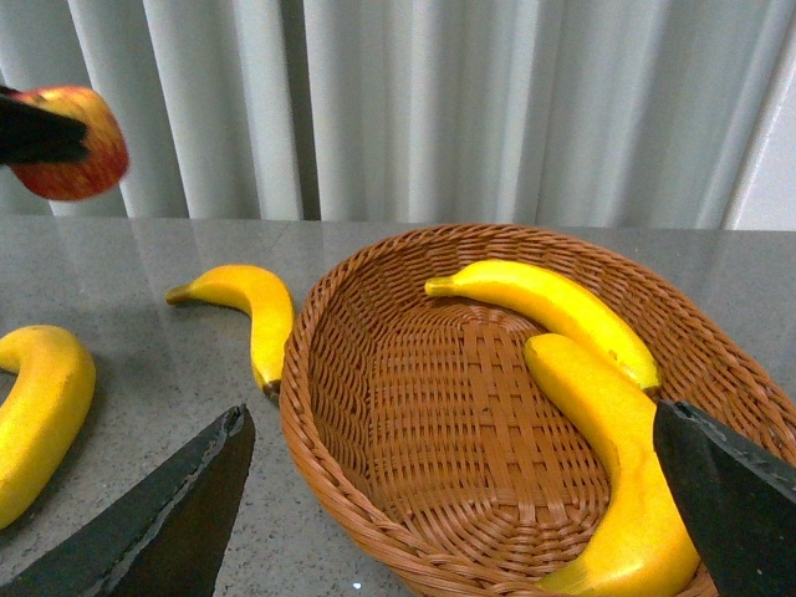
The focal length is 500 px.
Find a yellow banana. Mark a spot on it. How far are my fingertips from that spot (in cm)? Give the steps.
Where the fingertips would meet: at (438, 415), depth ≈ 10.0 cm
Yellow banana: at (537, 292), depth ≈ 38.5 cm
Forward = object depth - fingertip depth = 38.5 - 10.0 = 28.5 cm
Right of the fingertips ≈ 10.0 cm
Down from the fingertips ≈ -3.2 cm
Total distance = √(forward² + right² + down²) = √(28.5² + 10.0² + (-3.2)²) = 30.4 cm
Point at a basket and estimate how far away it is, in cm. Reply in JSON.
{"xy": [424, 435], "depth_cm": 29.6}
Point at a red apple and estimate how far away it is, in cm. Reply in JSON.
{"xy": [65, 180], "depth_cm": 27.1}
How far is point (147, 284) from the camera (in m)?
0.487
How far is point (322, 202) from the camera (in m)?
0.641
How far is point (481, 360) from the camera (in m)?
0.362
